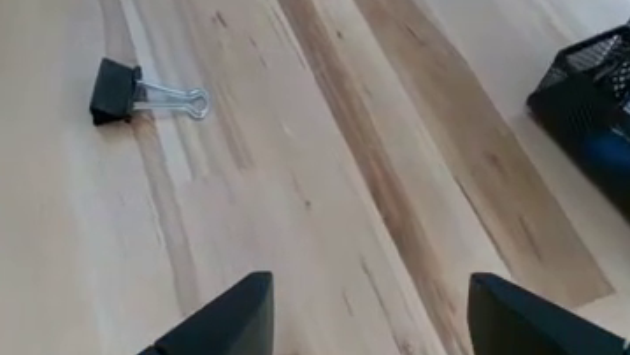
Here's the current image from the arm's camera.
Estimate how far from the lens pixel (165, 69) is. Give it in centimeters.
Roughly 30.6 centimeters.
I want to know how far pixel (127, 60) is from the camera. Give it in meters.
Roughly 0.307 meters.
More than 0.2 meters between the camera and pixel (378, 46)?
Yep.
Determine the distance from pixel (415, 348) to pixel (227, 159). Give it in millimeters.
Roughly 124 millimeters.
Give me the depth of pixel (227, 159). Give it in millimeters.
Roughly 277 millimeters.
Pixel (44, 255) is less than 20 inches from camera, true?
Yep.
